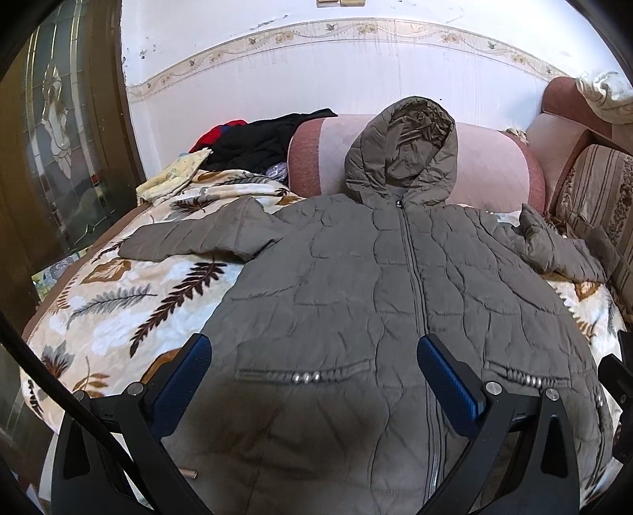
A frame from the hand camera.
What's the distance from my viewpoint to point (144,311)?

Point (144,311) sits about 326 millimeters away.

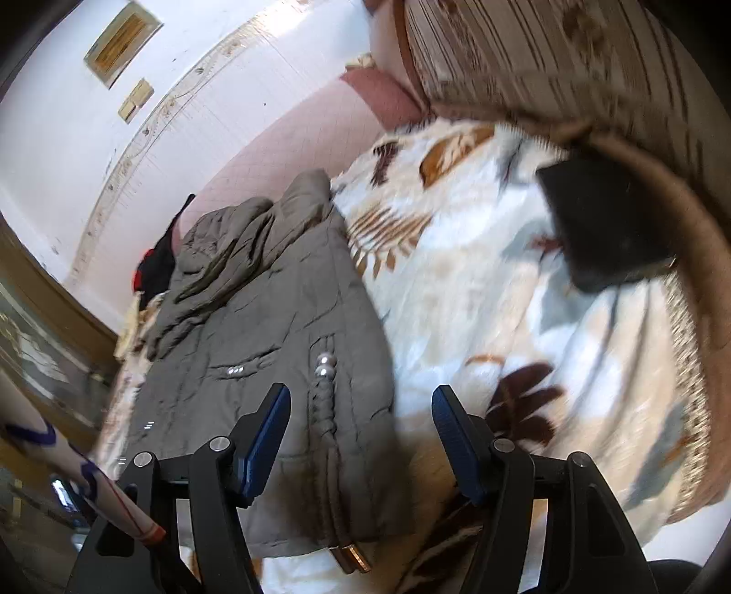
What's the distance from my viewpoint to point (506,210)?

Point (506,210) sits about 209 millimeters away.

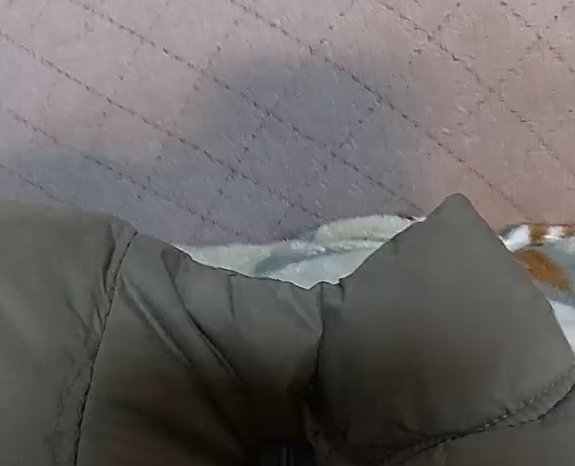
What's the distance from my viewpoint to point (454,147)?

Point (454,147) sits about 201 millimeters away.

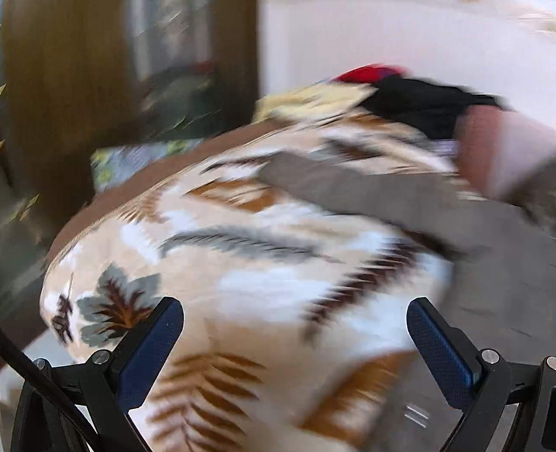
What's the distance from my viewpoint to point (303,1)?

Point (303,1) sits about 822 millimeters away.

